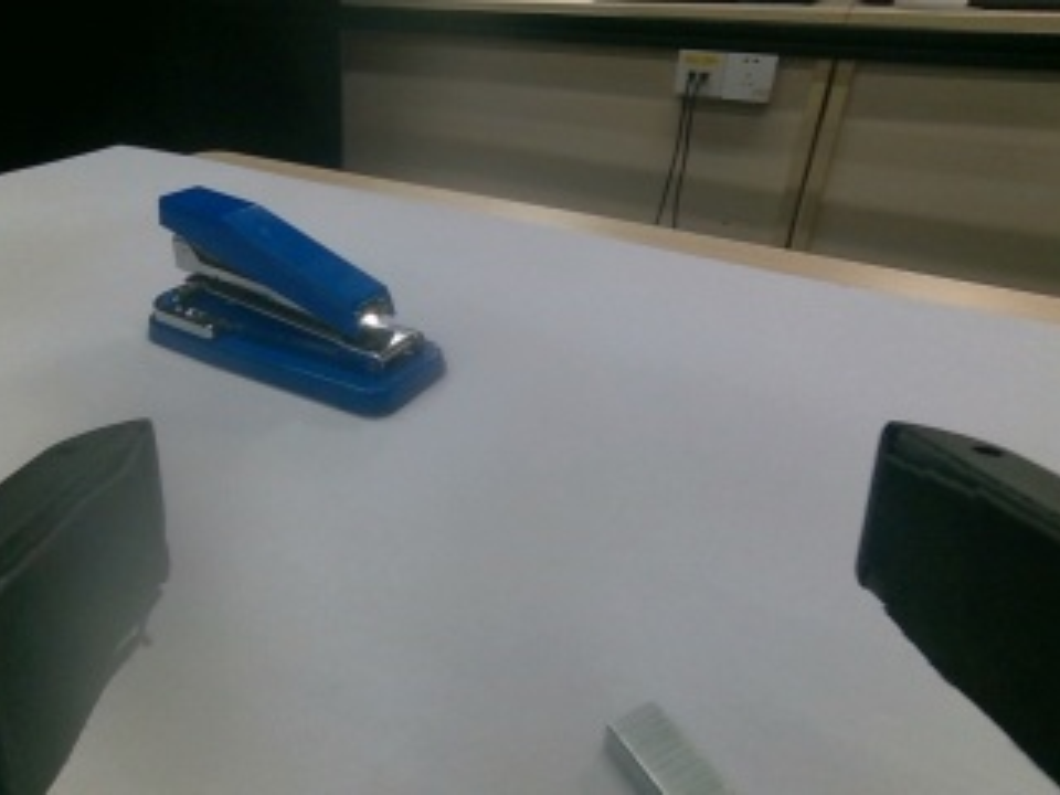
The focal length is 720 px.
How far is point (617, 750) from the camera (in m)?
0.150
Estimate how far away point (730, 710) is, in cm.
16.1
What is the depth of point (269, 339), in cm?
29.0
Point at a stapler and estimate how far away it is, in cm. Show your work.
Pixel: (279, 316)
Edge pixels: (268, 383), (316, 242)
Apparent span = sqrt((316 - 268)**2 + (383 - 242)**2) = 149 px
Physical span ~ 5.9 cm
Distance from the camera = focal length * physical span / apparent span = 720 * 5.9 / 149 = 28.5 cm
